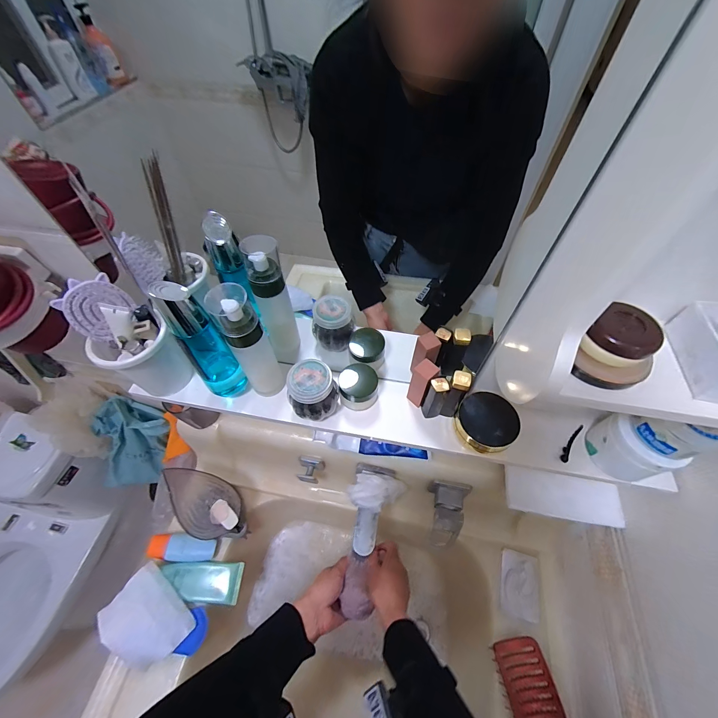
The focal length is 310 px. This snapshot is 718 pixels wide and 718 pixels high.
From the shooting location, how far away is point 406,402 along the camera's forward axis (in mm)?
420

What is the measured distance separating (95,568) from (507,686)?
3.809ft

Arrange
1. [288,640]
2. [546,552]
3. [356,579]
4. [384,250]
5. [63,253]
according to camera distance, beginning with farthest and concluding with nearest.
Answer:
[384,250], [546,552], [356,579], [288,640], [63,253]

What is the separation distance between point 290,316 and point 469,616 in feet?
2.16

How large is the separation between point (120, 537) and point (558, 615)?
1.22m

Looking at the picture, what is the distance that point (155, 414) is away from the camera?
77.7cm

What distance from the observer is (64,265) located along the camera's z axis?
0.38 meters

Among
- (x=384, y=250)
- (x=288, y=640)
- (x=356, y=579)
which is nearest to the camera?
(x=288, y=640)

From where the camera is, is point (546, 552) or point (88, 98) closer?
point (546, 552)

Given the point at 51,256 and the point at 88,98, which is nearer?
the point at 51,256

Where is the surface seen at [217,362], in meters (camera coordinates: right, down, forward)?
(-0.185, 0.005, 0.411)

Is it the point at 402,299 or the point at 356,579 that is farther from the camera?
the point at 402,299

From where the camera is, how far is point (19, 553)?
98.0 centimetres

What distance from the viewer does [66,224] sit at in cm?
33.9

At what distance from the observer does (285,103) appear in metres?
1.40

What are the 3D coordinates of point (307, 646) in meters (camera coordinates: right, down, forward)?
(-0.069, 0.386, 0.421)

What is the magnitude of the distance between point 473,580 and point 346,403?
0.51m

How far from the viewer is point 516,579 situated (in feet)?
1.79

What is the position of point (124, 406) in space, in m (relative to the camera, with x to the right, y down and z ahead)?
(-0.547, 0.111, 0.732)

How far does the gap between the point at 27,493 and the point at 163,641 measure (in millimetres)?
571

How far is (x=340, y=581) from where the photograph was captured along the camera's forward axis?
501mm

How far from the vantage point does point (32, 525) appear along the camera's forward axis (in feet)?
3.26
